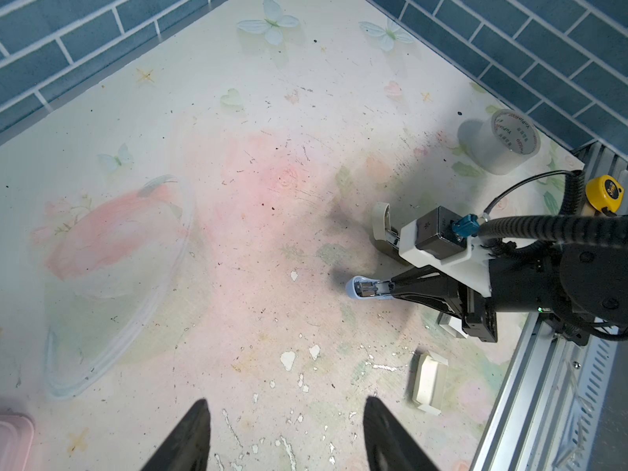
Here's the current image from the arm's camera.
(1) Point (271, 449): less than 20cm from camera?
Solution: No.
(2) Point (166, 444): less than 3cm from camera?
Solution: No.
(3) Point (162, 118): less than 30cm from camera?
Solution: No.
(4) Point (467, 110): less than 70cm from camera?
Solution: Yes.
